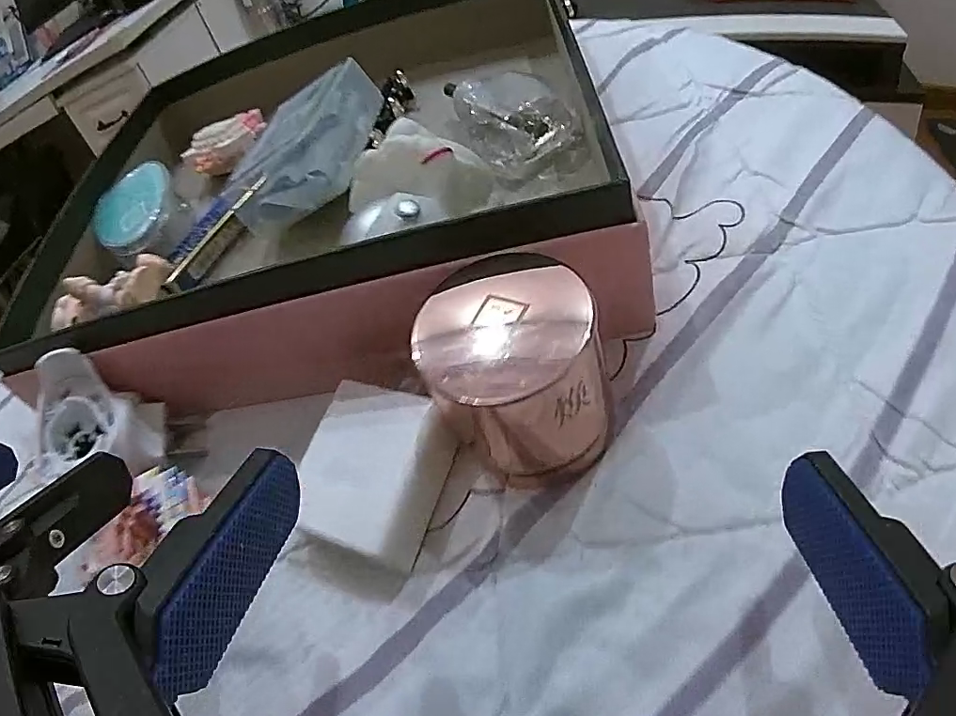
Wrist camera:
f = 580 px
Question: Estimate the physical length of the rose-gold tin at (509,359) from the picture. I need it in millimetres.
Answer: 65mm

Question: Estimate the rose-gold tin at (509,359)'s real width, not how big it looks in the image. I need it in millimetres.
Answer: 42mm

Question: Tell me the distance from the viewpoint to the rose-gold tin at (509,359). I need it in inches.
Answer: 5.2in

